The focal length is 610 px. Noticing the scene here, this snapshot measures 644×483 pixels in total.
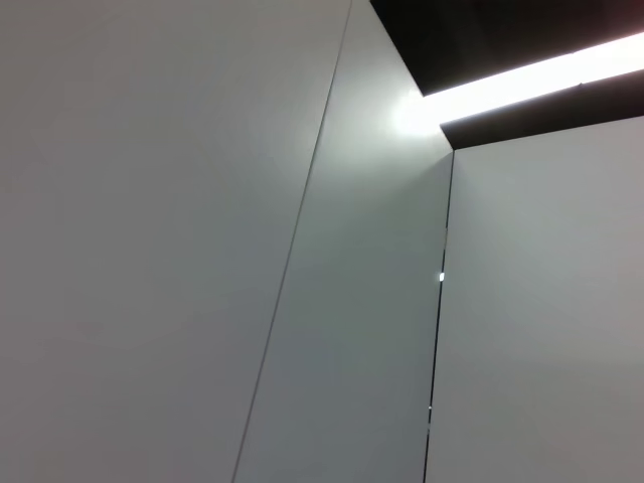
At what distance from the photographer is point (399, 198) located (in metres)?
0.960

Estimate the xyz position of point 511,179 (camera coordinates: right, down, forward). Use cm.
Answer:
(35.9, -11.8, 112.8)

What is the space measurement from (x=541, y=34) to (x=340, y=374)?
2170 mm

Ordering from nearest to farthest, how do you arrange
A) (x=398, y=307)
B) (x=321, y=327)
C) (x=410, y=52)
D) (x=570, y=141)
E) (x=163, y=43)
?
1. (x=163, y=43)
2. (x=321, y=327)
3. (x=398, y=307)
4. (x=570, y=141)
5. (x=410, y=52)

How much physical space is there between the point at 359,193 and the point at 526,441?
0.406 metres

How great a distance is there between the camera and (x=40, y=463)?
0.402 meters

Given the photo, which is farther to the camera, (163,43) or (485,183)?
(485,183)

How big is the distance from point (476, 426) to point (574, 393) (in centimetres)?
14.5

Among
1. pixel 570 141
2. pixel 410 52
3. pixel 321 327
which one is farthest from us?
pixel 410 52

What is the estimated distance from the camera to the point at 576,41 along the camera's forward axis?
2.436 m

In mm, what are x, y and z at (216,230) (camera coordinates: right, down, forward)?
(-91, -12, 566)

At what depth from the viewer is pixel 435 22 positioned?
2.565 m

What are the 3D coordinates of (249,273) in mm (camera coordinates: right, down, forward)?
(-65, 29, 599)

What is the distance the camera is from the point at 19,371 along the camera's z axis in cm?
39.7

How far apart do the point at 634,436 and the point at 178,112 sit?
2.170 ft

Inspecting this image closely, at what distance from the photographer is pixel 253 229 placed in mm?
613

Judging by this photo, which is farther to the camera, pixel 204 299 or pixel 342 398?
pixel 342 398

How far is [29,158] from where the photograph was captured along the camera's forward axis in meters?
0.417

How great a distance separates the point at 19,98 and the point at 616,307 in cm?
79.0

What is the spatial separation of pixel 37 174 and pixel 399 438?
0.613 metres

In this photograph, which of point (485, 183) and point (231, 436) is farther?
point (485, 183)

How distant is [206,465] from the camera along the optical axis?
0.525m

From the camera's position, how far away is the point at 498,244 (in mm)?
1064
